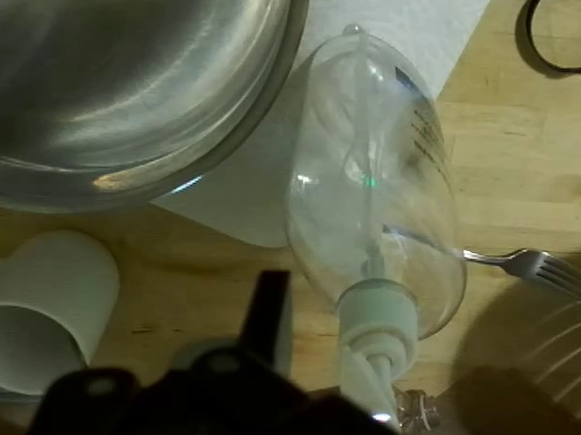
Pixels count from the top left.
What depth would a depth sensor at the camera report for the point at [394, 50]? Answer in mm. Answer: 416
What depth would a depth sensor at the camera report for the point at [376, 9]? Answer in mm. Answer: 410
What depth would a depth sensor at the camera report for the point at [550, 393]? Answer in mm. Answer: 573
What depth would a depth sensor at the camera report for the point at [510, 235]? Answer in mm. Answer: 491
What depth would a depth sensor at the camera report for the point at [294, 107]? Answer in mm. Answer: 449
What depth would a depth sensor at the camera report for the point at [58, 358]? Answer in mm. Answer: 496
